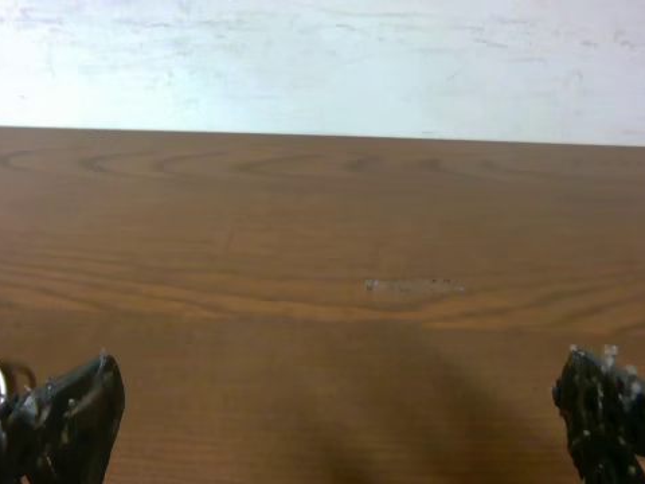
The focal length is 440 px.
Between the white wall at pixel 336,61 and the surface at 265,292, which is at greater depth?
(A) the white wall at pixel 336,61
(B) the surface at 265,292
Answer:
A
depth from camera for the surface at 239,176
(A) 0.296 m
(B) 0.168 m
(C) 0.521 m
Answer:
C
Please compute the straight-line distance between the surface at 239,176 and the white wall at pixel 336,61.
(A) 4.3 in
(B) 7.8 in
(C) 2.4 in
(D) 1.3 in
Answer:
B
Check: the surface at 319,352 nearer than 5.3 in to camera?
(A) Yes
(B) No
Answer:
B
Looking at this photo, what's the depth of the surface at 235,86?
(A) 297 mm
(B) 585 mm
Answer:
B
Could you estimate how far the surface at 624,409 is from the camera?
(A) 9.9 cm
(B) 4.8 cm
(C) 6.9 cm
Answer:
C
